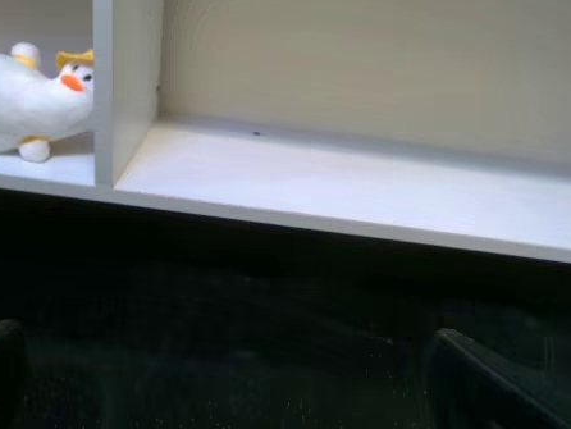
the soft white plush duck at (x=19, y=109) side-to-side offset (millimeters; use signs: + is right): -156
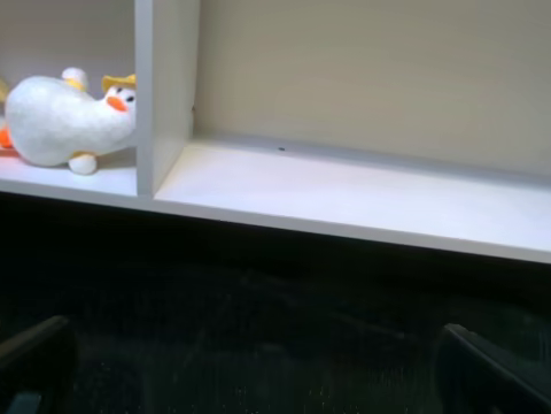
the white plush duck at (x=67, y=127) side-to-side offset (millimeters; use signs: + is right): -158
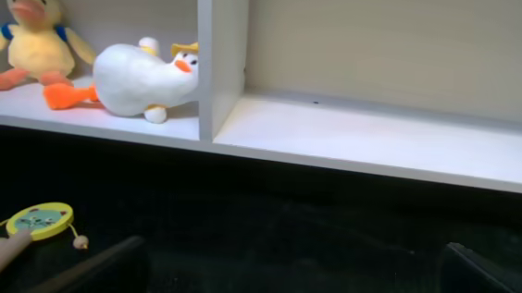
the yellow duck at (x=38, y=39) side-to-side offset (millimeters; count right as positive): -318
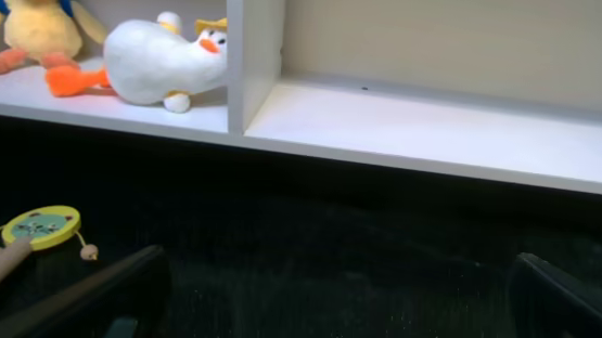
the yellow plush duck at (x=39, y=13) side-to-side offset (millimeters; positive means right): -318
